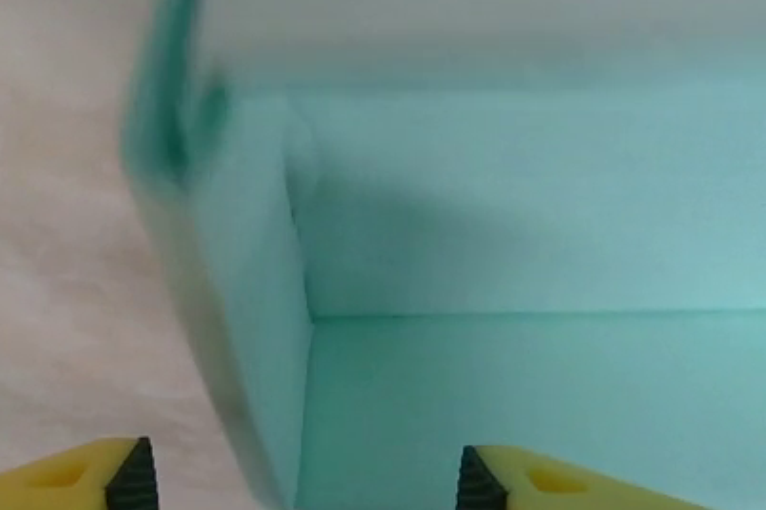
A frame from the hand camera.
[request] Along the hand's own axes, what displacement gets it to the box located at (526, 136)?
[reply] right by 3.3 centimetres, then up by 3.2 centimetres, then forward by 3.9 centimetres
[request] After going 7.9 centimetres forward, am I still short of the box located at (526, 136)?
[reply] no
